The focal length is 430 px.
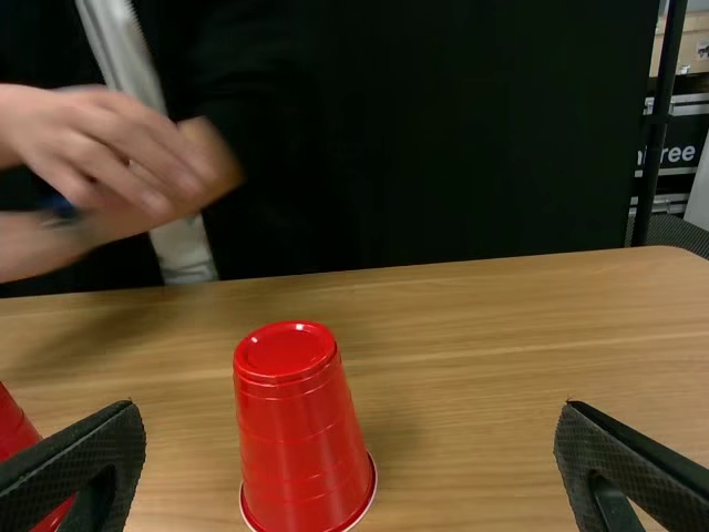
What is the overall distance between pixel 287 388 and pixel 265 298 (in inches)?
14.06

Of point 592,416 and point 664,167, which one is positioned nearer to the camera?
point 592,416

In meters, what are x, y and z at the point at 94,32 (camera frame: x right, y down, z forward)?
(-0.303, -0.282, 0.509)

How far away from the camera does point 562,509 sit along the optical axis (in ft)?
0.878

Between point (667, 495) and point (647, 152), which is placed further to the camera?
point (647, 152)

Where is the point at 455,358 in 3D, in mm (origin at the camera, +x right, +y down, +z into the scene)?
(107, 89, 422)

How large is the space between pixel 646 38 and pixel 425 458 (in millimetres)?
928

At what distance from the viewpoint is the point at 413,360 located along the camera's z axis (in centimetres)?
42.5

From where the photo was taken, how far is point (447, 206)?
89.1 centimetres

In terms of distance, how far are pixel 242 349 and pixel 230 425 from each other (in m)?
0.137

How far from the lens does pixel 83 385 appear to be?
439mm

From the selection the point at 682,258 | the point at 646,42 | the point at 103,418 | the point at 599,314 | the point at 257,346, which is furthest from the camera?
the point at 646,42

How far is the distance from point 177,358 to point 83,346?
13.8cm

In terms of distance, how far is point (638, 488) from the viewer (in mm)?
68

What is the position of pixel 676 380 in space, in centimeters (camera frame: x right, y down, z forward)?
(28.1, 9.7, 36.3)

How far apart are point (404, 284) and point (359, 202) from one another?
31.4 centimetres

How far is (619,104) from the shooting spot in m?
0.856

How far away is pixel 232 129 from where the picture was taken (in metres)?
0.510

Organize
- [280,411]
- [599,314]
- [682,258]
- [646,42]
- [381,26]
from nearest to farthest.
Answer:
1. [280,411]
2. [599,314]
3. [682,258]
4. [381,26]
5. [646,42]

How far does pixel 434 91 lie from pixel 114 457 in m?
0.835

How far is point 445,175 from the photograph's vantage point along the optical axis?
864 mm

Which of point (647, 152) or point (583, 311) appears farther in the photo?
point (647, 152)

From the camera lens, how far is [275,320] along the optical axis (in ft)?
1.724
